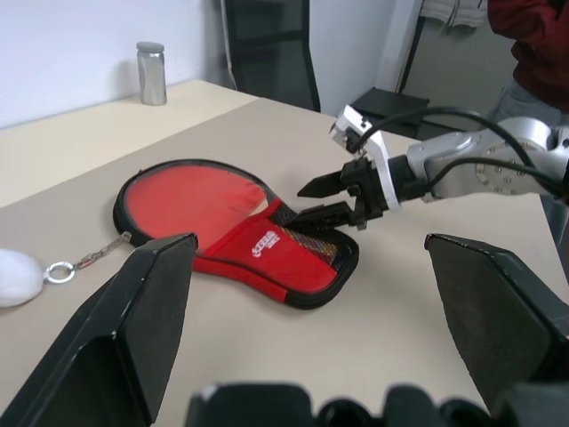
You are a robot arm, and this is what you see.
Query: Give me the depth of the spot at (x=236, y=243).
Result: 372 mm.
Query: What depth does the camera see the spot at (x=95, y=296) at?
Result: 64 mm.
Query: please estimate depth for the person at (x=533, y=35)
Result: 846 mm.
Query: Give me the range from the camera to the spot at (x=84, y=315).
Result: 61 mm.
Query: Give the range difference of the spot at (x=457, y=189) relative to the spot at (x=140, y=264).
Result: 253 mm.
Query: What's the camera depth reading for the spot at (x=539, y=392)?
Result: 50 mm.
Query: Give me the depth of the spot at (x=291, y=263).
Result: 351 mm.
